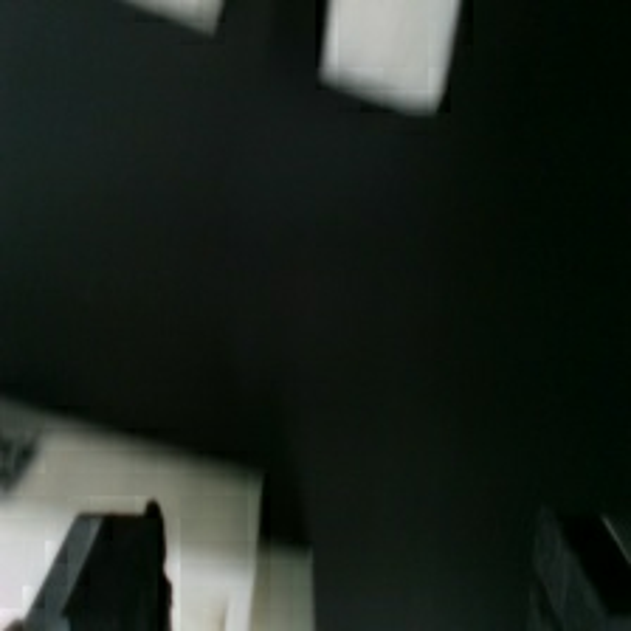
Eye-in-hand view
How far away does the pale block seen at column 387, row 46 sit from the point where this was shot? 11.2 centimeters.
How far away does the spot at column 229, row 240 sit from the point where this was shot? 14.6 centimeters.
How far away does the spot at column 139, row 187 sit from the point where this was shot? 14.1 centimeters.
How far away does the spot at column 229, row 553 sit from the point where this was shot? 13.4 centimeters.
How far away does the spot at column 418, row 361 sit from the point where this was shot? 15.6 centimeters.
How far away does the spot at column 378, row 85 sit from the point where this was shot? 11.6 centimeters.
